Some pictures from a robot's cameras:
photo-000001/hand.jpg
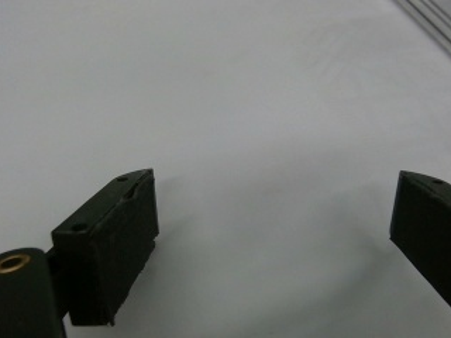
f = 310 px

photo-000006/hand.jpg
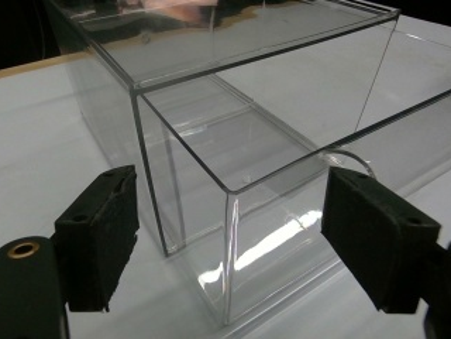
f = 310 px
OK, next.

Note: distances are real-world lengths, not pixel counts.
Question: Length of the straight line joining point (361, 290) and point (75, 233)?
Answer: ~16.3 cm

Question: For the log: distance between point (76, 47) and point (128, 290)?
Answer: ~14.7 cm

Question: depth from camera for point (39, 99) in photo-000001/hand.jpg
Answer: ~14.3 cm

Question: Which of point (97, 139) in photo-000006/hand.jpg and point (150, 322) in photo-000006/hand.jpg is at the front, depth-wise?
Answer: point (150, 322) in photo-000006/hand.jpg

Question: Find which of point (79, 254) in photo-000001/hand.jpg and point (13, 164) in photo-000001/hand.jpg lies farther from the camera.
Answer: point (13, 164) in photo-000001/hand.jpg

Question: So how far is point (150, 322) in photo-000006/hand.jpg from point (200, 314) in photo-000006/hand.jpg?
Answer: ~2.7 cm

